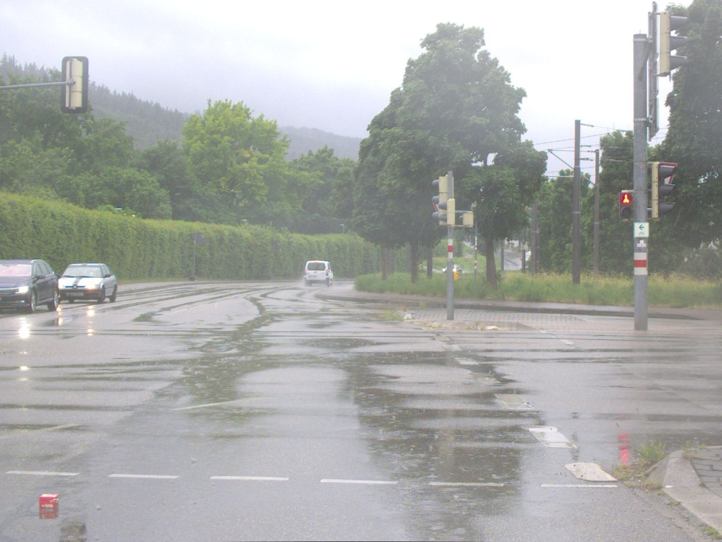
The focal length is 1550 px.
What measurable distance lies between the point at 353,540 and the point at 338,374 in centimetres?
1122

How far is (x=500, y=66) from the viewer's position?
53.3 m

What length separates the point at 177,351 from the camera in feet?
76.4

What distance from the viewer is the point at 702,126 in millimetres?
45612

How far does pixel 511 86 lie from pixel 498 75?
0.59m

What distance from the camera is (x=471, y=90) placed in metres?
52.6

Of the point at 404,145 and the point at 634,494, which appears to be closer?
the point at 634,494

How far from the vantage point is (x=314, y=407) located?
1498 centimetres

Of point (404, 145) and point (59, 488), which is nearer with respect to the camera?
point (59, 488)

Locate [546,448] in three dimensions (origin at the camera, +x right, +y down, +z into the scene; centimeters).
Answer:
(145, 138, 1212)

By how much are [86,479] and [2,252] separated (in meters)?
50.8

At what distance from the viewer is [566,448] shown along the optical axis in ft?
39.9

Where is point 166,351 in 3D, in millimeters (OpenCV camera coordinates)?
(-2934, 1203, 23345)

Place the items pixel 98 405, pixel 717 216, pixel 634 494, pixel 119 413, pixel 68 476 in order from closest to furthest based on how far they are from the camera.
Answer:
pixel 634 494 → pixel 68 476 → pixel 119 413 → pixel 98 405 → pixel 717 216

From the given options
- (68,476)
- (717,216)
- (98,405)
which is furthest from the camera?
(717,216)

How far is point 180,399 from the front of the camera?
52.7 ft

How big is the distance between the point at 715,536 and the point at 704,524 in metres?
0.44

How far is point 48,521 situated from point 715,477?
13.8ft

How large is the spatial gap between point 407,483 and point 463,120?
1703 inches

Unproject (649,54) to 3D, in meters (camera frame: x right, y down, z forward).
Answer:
(5.91, -4.41, 31.73)

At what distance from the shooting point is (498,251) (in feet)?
181

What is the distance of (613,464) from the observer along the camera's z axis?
36.0 ft

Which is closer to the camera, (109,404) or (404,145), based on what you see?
(109,404)
